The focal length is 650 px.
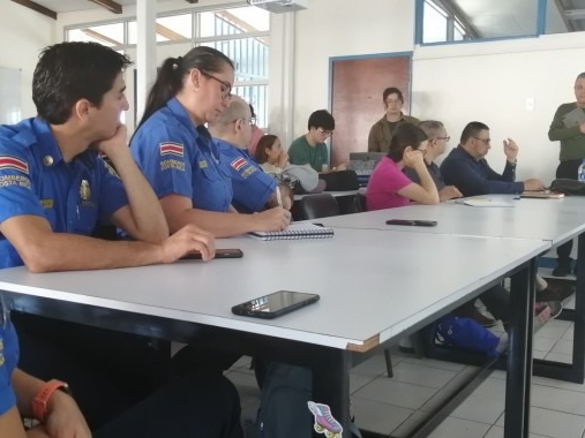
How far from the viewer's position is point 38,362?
1.30m

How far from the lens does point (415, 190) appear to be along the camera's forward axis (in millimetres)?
3300

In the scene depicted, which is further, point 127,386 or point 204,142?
point 204,142

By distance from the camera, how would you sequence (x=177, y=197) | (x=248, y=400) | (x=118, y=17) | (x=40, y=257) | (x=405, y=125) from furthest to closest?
1. (x=118, y=17)
2. (x=405, y=125)
3. (x=248, y=400)
4. (x=177, y=197)
5. (x=40, y=257)

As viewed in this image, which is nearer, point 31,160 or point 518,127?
point 31,160

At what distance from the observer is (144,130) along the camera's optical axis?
184cm

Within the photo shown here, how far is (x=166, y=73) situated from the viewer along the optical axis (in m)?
2.02

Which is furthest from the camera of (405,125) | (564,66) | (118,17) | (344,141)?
(118,17)

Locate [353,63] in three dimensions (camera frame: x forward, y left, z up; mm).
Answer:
(6702, -622, 1585)

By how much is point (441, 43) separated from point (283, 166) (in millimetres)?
2162

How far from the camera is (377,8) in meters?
6.52

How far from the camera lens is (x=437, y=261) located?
4.74ft

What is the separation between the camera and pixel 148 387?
4.74 ft

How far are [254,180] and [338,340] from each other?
5.67 ft

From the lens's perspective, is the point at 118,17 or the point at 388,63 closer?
the point at 388,63

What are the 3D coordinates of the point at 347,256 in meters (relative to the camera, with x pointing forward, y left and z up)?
(1.51, -0.13, -0.09)

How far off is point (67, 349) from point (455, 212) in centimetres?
191

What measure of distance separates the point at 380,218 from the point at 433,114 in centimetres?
388

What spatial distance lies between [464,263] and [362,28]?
18.4ft

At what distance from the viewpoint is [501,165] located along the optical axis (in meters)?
5.89

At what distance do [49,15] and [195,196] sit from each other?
8.09m

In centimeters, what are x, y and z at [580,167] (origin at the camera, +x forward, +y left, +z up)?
(514, -222, 40)

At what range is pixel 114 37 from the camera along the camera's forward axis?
866 centimetres
